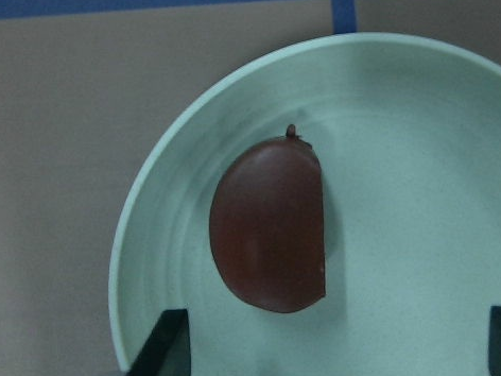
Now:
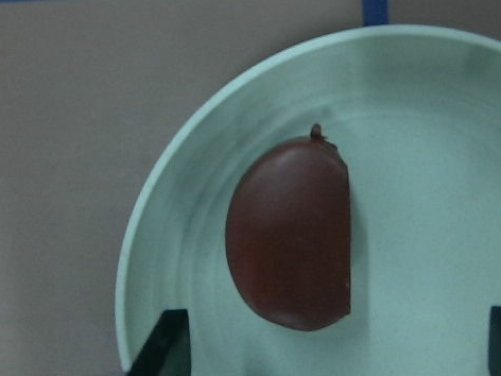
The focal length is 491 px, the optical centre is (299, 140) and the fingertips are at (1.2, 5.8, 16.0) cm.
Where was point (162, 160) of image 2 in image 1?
[149, 161]
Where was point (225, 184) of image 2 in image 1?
[209, 181]
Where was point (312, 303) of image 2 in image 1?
[290, 287]
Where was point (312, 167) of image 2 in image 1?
[287, 163]
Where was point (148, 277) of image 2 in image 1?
[139, 270]
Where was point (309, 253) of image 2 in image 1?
[286, 242]
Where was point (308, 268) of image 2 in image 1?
[285, 255]
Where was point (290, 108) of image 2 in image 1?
[267, 111]
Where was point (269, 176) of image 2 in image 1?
[248, 173]
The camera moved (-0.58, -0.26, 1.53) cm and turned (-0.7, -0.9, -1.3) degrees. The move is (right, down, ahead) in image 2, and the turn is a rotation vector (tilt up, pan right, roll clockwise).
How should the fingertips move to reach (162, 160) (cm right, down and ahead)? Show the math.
In image 1: (149, 161)
Lens distortion: small
With the camera's turn undone = (149, 161) rotated by (0.7, 0.9, 1.3) degrees = (157, 152)
Parallax in y = 152 − 160 = -8 px, too small to triangulate
Depth ≈ 16.4 cm
Right of the camera = (x − centre x) × depth / focal length = (162 − 299) × 16.4 / 491 = -4.6 cm
Down from the camera = (y − centre y) × depth / focal length = (160 − 140) × 16.4 / 491 = 0.7 cm
From the fingertips = (right, down, depth) − fingertips = (-4.6, 0.7, 16.4) − (1.2, 5.8, 16.0) = (-5.8, -5.1, 0.4) cm
Between the fingers? no
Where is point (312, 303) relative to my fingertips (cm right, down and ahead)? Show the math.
In image 1: (290, 287)
Lens distortion: small
With the camera's turn undone = (290, 287) rotated by (0.7, 0.9, 1.3) degrees = (294, 280)
Parallax in y = 280 − 303 = -23 px
Pixels from centre = 280 − 140 = 140 px
Depth = (focal length × move down − pixels from centre × move ahead) / parallax = (491 × (-0.26) − 140 × 1.53) / (-23) = (-127.66 − 214.2) / (-23) = -341.86 / (-23) = 14.9 cm
Right of the camera = (x − centre x) × depth / focal length = (312 − 299) × 14.9 / 491 = 0.4 cm
Down from the camera = (y − centre y) × depth / focal length = (303 − 140) × 14.9 / 491 = 4.9 cm
From the fingertips = (right, down, depth) − fingertips = (0.4, 4.9, 14.9) − (1.2, 5.8, 16.0) = (-0.8, -0.9, -1.1) cm
Between the fingers? maybe
